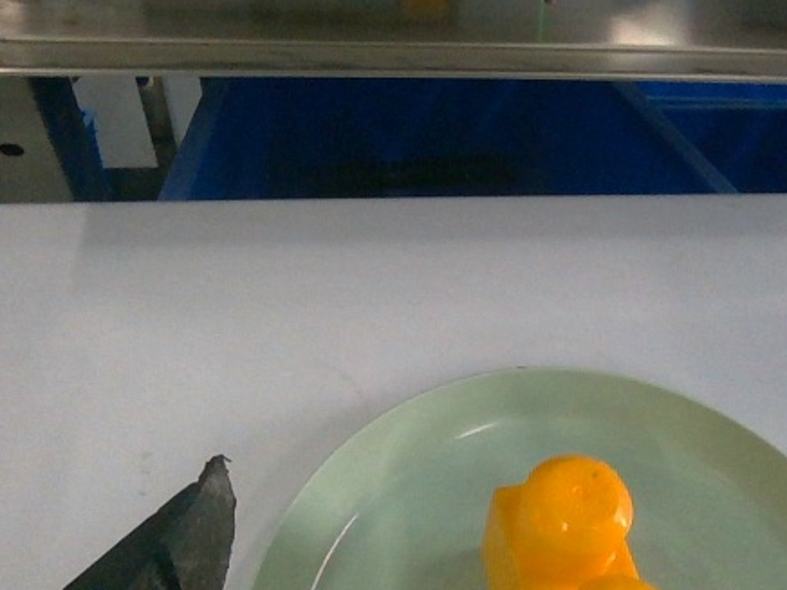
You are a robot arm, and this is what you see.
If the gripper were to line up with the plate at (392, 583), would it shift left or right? Left
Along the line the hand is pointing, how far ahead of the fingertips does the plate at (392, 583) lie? 7.2 cm
